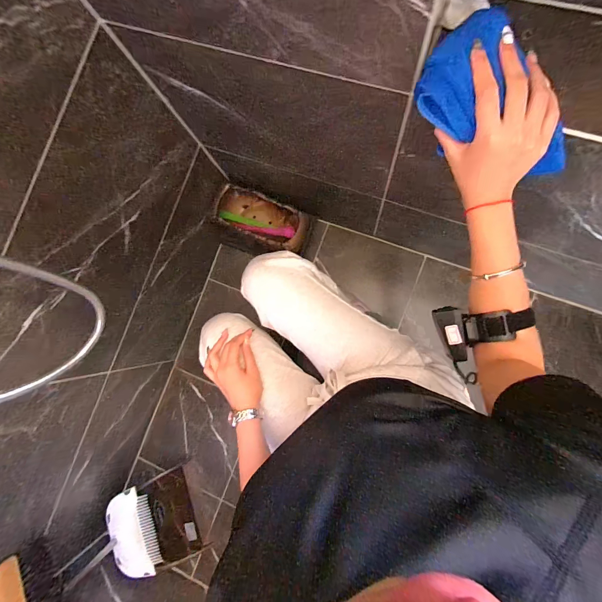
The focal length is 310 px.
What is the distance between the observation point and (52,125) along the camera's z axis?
0.437 metres

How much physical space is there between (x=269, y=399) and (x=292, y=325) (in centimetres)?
13.8

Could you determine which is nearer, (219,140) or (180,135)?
(180,135)

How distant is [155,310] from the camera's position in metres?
0.809

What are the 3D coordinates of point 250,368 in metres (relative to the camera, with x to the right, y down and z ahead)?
(-0.087, 0.116, 0.542)

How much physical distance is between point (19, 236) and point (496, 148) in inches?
24.03

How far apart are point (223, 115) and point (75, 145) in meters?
0.338

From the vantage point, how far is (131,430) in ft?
2.942

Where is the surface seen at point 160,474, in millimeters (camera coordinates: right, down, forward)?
(-412, 511, 922)

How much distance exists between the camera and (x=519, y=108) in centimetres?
30.5

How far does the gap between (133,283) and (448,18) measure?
26.95 inches

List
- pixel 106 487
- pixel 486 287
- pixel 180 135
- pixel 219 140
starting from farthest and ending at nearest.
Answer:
pixel 106 487, pixel 219 140, pixel 180 135, pixel 486 287

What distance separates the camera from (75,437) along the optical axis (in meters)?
0.706

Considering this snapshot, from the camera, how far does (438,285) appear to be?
894 mm

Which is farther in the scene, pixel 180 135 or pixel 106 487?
pixel 106 487

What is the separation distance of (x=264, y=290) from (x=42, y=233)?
1.142 ft

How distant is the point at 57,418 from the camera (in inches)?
25.05

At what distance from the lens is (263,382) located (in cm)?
54.7

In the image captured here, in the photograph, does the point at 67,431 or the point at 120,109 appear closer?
the point at 120,109

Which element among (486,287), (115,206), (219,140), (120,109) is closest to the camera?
(486,287)

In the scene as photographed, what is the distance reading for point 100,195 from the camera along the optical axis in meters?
0.545

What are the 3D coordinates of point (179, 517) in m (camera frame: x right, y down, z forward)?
(-0.352, 0.629, 0.911)

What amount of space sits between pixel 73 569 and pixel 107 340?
63.3 centimetres
